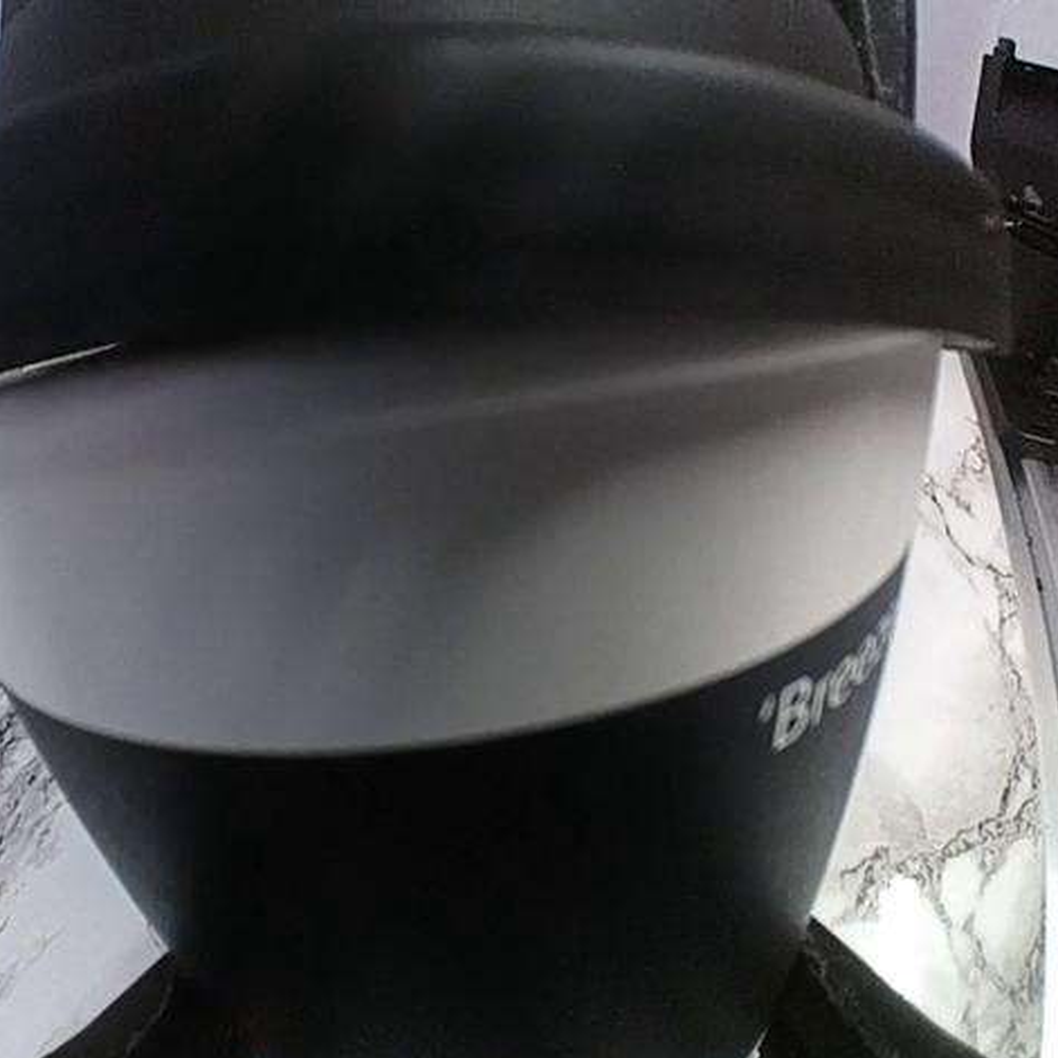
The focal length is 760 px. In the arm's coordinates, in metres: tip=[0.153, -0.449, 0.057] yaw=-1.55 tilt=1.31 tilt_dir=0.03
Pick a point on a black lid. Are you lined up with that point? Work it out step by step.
Black lid: pixel (380, 180)
Where the gripper would land, going straight down: (505, 949)
Gap right in the picture ≈ -0.001 m
Gap up in the picture ≈ -0.003 m
Picture right, in the arm's axes = (cos(yaw), sin(yaw)) = (cos(-1.55), sin(-1.55)) = (0.021, -1.000)
Picture up, in the arm's axes = (-sin(yaw), cos(yaw)) = (1.000, 0.021)
Move = gap right * picture right + gap up * picture up = -0.001 * (0.021, -1.000) + (-0.003) * (1.000, 0.021) = (-0.003, 0.001) m
Goal = tip + move = (0.153, -0.449) + (-0.003, 0.001) = (0.150, -0.448) m
Length of the move = sqrt((-0.003)^2 + 0.001^2) = 0.003 m
Lined up (within 0.02 m)? 0.003 < 0.02, so yes
